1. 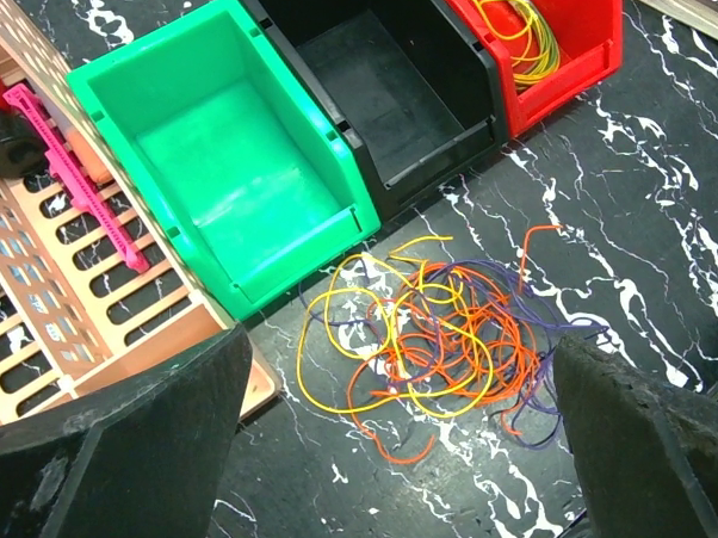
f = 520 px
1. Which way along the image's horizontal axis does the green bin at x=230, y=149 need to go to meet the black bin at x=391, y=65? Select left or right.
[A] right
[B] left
[A]
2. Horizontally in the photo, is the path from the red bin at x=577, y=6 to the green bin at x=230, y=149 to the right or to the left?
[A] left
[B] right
[A]
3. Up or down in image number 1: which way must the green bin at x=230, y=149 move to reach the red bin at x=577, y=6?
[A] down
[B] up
[B]
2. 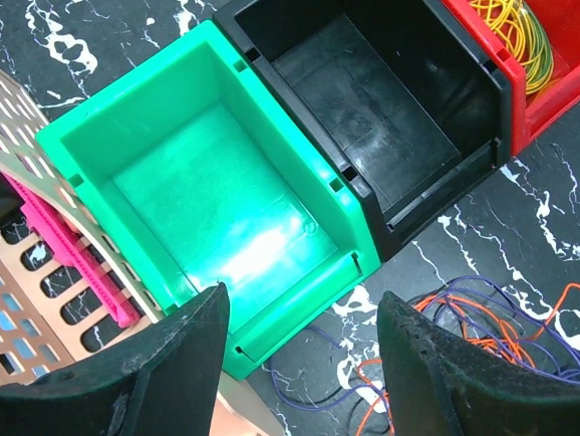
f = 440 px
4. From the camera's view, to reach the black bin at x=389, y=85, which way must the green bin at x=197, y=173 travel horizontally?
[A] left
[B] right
[B]
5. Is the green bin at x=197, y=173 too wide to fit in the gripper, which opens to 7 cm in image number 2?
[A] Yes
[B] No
[A]
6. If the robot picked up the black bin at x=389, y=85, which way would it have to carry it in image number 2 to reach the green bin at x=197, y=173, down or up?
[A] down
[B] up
[A]
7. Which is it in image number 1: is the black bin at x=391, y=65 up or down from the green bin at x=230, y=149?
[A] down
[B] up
[B]
